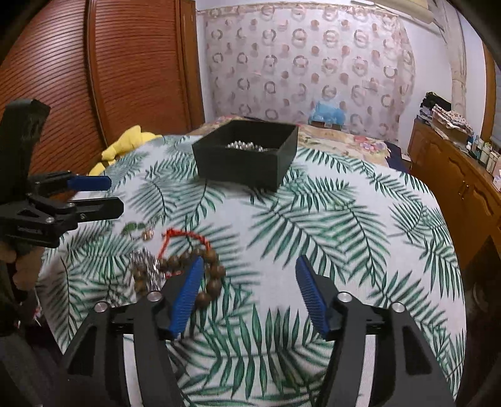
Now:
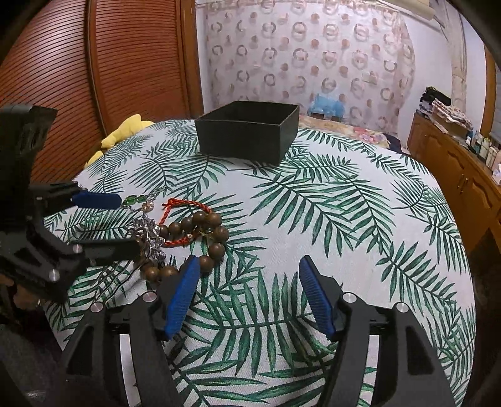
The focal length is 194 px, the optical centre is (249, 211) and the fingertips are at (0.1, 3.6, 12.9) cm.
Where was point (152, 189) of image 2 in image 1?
[151, 216]
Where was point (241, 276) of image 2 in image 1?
[236, 311]
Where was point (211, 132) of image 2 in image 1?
[208, 158]
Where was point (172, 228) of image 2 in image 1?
[171, 262]
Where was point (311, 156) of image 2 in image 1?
[309, 180]
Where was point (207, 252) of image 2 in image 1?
[205, 287]
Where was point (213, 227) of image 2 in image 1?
[210, 263]
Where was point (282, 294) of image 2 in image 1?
[275, 327]
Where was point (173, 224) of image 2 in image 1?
[172, 258]
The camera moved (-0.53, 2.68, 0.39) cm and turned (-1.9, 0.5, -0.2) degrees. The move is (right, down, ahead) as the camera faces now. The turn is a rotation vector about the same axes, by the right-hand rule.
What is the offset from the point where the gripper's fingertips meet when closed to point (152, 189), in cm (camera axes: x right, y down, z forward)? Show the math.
Same point in image 1: (151, 216)
Lens distortion: too large to triangulate
Estimated depth ≈ 22.9 cm
Right of the camera ≈ -12.7 cm
Down from the camera ≈ -2.8 cm
From the fingertips = (right, down, depth) - fingertips = (-12.7, -2.8, 22.9) - (0.1, 3.6, 12.9) = (-12.8, -6.4, 10.0) cm
Between the fingers? no
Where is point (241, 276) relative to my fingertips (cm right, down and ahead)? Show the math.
Same point in image 1: (236, 311)
Lens distortion: too large to triangulate
Estimated depth ≈ 14.1 cm
Right of the camera ≈ -0.6 cm
Down from the camera ≈ 5.0 cm
From the fingertips = (right, down, depth) - fingertips = (-0.6, 5.0, 14.1) - (0.1, 3.6, 12.9) = (-0.7, 1.4, 1.2) cm
Between the fingers? maybe
